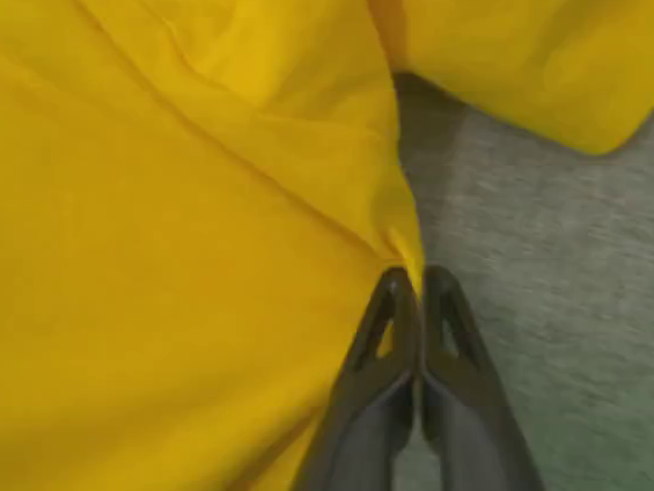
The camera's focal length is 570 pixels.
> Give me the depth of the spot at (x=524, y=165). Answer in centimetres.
11.2 centimetres
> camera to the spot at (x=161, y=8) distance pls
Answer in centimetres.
13.0 centimetres
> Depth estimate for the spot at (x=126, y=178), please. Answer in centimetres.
13.0 centimetres
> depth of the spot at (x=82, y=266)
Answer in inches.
5.0 inches
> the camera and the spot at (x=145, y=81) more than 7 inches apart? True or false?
false
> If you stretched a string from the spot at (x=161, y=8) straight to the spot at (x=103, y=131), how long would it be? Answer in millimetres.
30 millimetres
